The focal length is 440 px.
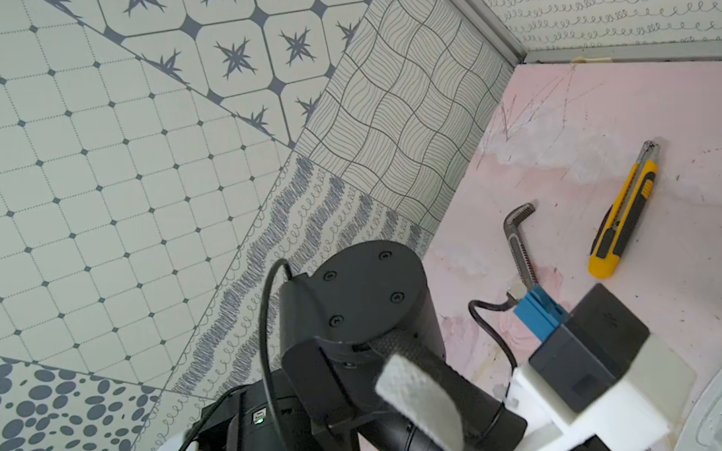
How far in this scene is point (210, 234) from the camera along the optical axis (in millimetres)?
649

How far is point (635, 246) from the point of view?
1.416ft

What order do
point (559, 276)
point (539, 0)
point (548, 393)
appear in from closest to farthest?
point (548, 393), point (559, 276), point (539, 0)

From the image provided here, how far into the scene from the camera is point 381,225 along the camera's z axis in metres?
0.748

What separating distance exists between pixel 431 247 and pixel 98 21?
0.494 meters

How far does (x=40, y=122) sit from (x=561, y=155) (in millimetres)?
606

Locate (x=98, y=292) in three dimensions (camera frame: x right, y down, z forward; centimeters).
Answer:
(-30.5, 7.6, 61.9)

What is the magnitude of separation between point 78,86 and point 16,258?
190 millimetres

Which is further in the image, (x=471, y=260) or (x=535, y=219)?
(x=471, y=260)

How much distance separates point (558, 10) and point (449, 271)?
1.285 ft

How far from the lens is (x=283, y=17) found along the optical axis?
622mm

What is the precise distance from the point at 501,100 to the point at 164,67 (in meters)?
0.482

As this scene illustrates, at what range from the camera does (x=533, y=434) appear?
0.575ft

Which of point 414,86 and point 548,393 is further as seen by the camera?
point 414,86

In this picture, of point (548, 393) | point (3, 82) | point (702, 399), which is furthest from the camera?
point (3, 82)

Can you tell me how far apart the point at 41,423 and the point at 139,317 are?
0.500 ft

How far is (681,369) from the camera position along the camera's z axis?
0.423ft

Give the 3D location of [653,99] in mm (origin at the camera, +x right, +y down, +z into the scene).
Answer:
(353, -143, 476)

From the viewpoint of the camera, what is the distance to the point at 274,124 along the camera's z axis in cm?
64.7

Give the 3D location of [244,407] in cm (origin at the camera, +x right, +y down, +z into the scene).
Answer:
(-6.2, 9.7, 27.3)

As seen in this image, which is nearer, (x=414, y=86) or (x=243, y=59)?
(x=243, y=59)

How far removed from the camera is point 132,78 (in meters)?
0.578

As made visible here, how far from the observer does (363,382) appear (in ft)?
0.674
